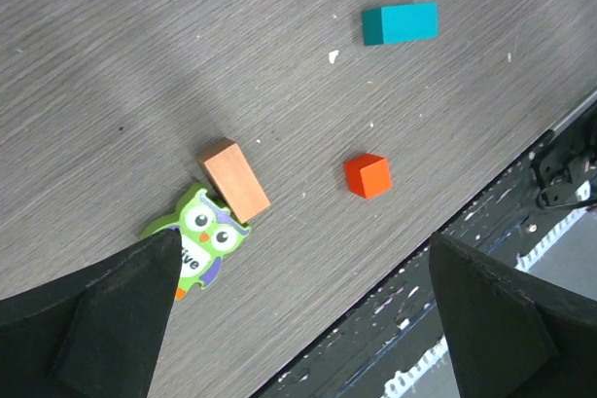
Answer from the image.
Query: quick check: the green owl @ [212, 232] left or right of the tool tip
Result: left
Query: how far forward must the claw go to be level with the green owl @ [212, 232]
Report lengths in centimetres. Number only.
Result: 7.3
